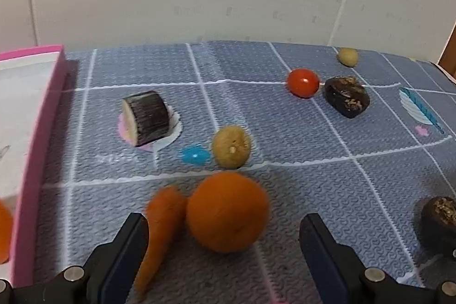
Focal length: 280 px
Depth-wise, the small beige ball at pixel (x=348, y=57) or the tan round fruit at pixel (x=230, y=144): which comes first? The closer one is the tan round fruit.
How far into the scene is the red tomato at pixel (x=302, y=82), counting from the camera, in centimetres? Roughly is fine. About 25 cm from the camera.
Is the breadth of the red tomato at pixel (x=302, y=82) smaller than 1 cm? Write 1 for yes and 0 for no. 0
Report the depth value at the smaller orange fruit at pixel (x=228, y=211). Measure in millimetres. The depth is 123 mm.
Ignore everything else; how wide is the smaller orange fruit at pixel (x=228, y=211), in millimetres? Somewhere near 38 mm.
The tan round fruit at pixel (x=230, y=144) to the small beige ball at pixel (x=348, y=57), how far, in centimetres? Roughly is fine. The distance is about 24 cm.
